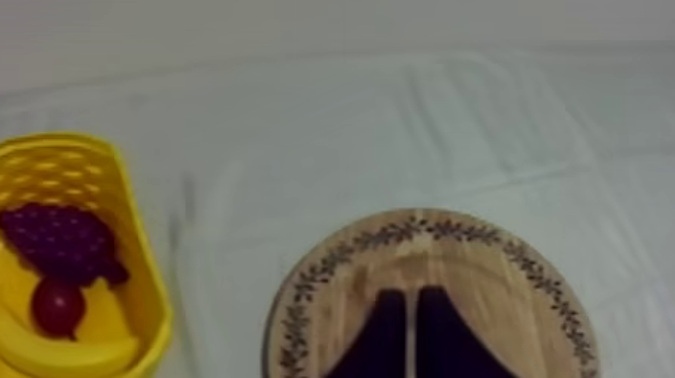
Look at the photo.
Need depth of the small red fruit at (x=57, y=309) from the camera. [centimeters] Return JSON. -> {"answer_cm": 45}
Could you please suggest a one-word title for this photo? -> Tabletop
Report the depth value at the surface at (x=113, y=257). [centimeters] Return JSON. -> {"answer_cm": 50}
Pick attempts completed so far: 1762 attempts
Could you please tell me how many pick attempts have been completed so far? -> 1762 attempts
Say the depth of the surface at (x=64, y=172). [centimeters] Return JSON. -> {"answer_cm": 48}
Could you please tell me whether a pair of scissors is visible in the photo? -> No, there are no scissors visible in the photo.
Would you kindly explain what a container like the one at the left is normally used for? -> It is normally used for holding or carrying items.
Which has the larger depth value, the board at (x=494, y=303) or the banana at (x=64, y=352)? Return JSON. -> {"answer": "board"}
